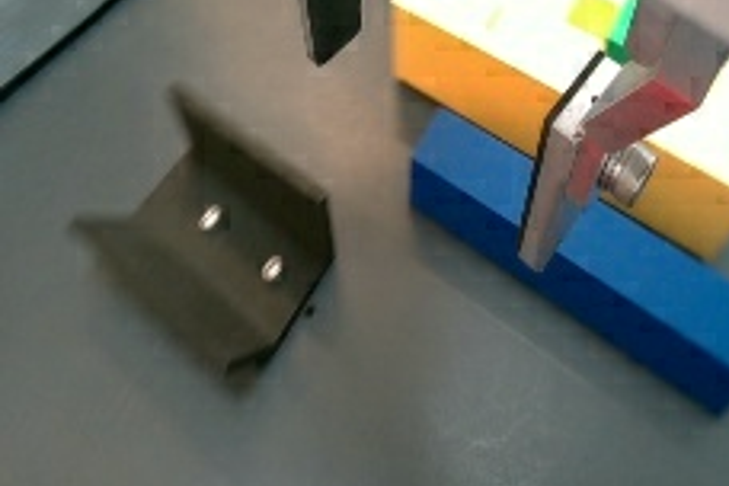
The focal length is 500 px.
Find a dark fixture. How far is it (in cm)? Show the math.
Location: (209, 238)
Edges: (153, 193), (306, 309)
Size in the image = sqrt((306 - 153)^2 + (309 - 193)^2) = 192 px
True size: about 12.1 cm
Distance from the camera = focal length * true size / size in the image = 500 * 12.1 / 192 = 31.5 cm
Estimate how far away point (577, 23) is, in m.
0.322
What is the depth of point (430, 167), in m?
0.292
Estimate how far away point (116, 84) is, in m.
0.369
